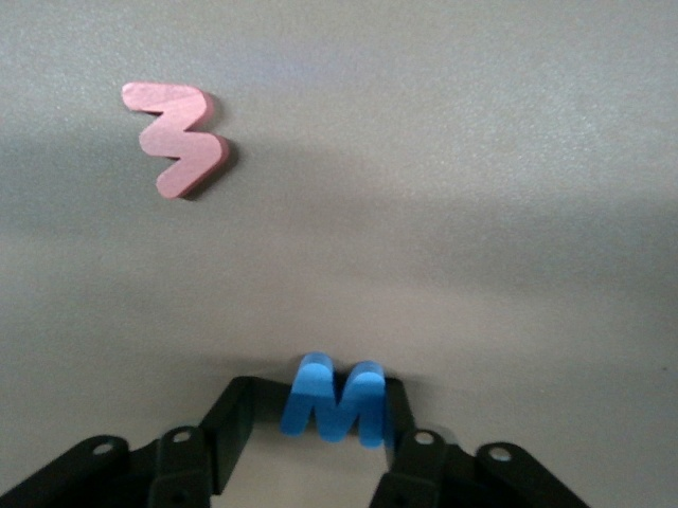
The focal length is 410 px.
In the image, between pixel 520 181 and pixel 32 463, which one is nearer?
pixel 520 181

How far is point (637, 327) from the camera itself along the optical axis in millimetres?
148

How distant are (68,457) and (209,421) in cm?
3.6

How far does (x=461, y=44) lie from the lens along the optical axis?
0.126 m

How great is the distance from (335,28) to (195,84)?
47 mm

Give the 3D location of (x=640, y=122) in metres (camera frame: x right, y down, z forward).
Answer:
(0.096, -0.044, 0.131)

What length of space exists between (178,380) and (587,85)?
17.3 cm

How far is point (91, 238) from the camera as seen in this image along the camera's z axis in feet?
0.457

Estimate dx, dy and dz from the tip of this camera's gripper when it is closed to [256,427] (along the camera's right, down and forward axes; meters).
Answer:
(-0.022, 0.002, -0.007)

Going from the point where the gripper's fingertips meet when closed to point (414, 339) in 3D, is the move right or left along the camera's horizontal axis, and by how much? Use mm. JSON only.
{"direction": "right", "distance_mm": 37}

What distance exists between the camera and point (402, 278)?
5.64 inches

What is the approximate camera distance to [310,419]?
154 mm

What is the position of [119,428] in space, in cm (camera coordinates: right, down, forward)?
(-8.6, 6.5, 15.7)

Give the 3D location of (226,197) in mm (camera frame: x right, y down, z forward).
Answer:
(-39, -20, 136)

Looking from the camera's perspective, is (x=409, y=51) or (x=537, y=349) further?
(x=537, y=349)

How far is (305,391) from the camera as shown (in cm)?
14.3

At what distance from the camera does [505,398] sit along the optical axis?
0.155 m

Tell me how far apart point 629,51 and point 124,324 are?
19.0 cm

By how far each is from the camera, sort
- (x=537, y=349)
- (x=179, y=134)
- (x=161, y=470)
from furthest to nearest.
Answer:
(x=537, y=349) → (x=179, y=134) → (x=161, y=470)

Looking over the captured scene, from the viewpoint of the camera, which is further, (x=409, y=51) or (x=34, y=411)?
(x=34, y=411)

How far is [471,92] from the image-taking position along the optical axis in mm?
129

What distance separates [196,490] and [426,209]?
0.102 m

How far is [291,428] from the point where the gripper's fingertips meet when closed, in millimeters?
19

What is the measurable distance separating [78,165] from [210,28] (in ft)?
0.202

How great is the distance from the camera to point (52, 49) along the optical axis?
0.411ft

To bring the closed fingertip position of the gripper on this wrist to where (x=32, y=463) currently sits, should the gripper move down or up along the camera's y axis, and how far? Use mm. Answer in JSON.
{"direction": "down", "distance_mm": 18}

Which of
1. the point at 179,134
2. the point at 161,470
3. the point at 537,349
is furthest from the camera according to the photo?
the point at 537,349
